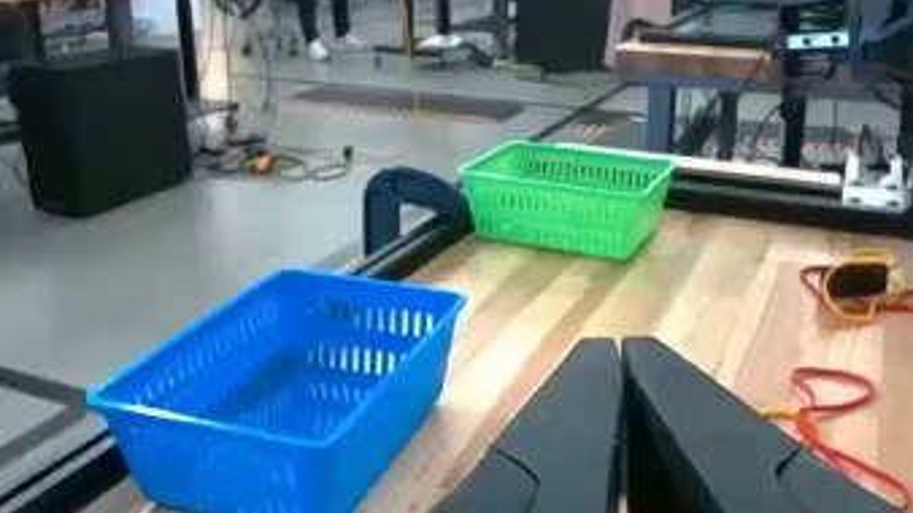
Move the end effector until it points at the blue basket at (225, 446) — how far in each direction, sideways and vertical?
135 mm to the left, then 139 mm down.
Still short of the blue basket at (225, 446) after the jaws advance 130 mm straight ahead? True or false?
True.
